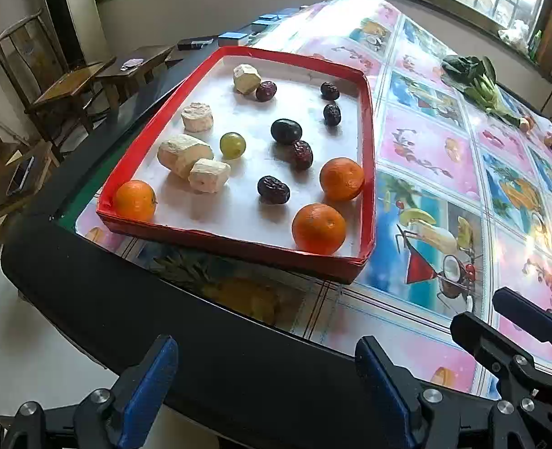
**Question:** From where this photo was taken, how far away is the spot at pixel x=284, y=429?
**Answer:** approximately 129 mm

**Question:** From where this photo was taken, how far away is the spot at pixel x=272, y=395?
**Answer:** approximately 140 mm

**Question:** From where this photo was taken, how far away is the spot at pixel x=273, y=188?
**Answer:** approximately 212 mm

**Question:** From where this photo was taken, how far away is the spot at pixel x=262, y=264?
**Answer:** approximately 192 mm

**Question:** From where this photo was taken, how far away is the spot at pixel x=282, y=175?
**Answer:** approximately 241 mm

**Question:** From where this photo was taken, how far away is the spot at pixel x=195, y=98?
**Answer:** approximately 302 mm

